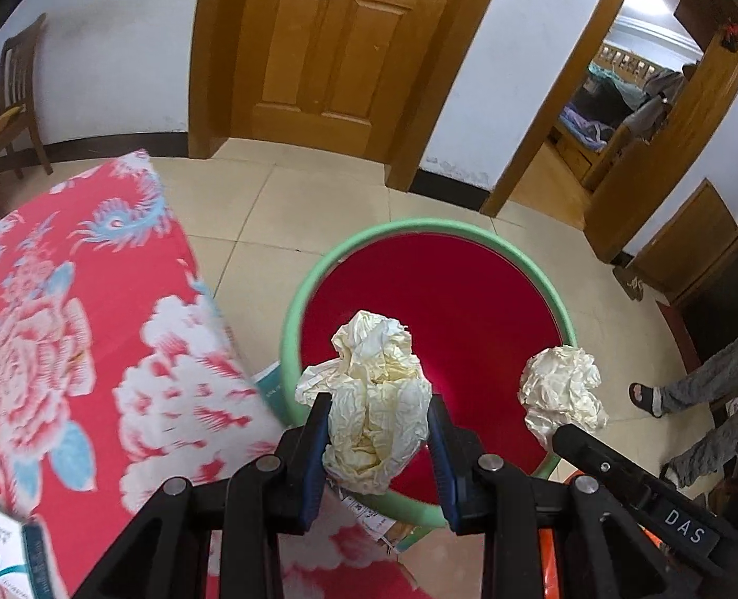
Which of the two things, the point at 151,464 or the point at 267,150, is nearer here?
the point at 151,464

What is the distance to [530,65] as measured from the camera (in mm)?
824

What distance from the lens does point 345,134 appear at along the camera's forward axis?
1324mm

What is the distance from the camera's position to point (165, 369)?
142mm

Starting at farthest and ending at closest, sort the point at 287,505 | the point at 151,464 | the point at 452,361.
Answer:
the point at 452,361 → the point at 151,464 → the point at 287,505

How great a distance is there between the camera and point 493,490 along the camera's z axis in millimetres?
63

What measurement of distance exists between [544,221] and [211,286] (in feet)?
5.42

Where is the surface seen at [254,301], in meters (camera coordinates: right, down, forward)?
(-0.309, 0.001, 0.833)

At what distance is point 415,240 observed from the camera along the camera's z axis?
0.28 m

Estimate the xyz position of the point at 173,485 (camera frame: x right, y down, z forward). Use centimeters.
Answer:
(-5.1, 4.6, 6.1)

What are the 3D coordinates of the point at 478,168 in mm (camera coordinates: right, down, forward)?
(453, -560, 1222)

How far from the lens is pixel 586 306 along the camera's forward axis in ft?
4.01

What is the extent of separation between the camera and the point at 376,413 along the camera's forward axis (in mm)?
96

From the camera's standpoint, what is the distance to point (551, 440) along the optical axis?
14.3 centimetres

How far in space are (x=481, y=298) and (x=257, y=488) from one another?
30.0cm

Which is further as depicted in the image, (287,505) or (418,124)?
(418,124)

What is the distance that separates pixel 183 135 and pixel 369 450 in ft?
4.82

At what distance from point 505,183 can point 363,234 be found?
1.25 metres

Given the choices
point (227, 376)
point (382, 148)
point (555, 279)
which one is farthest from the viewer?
point (382, 148)

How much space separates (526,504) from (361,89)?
1447 mm

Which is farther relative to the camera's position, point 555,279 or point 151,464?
point 555,279

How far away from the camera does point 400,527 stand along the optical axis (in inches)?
13.45

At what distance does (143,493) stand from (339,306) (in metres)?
0.21
